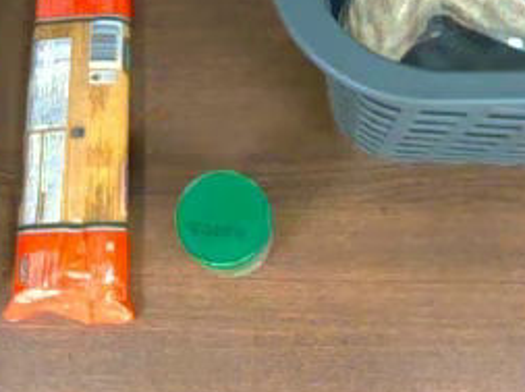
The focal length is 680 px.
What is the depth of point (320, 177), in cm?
54.8
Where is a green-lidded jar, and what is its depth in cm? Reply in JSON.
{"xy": [223, 210], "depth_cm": 46.1}
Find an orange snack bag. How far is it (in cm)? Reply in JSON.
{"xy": [71, 252], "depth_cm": 51.2}
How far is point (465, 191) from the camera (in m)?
0.54
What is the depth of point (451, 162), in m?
0.54
